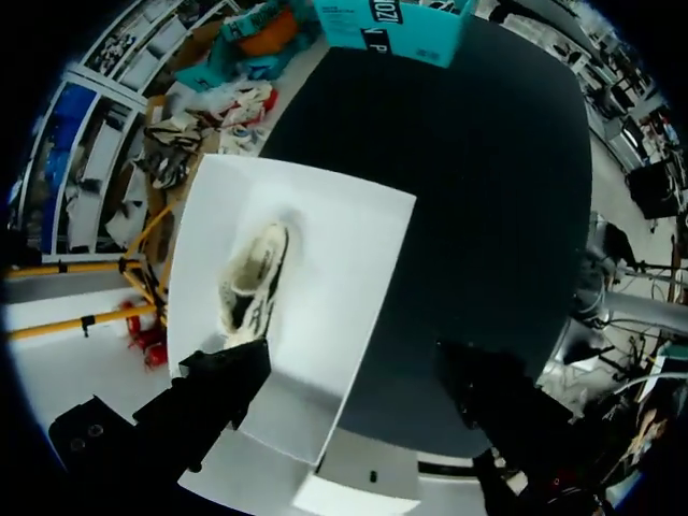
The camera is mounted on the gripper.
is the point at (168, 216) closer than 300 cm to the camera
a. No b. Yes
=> b
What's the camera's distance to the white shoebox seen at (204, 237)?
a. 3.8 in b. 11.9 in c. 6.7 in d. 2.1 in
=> b
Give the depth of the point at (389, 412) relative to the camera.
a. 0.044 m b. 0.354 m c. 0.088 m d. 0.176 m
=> b
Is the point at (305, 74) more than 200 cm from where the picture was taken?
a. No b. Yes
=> a
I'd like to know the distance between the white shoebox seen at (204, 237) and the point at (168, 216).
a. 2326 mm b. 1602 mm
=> b
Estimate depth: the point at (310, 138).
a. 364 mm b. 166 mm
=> a
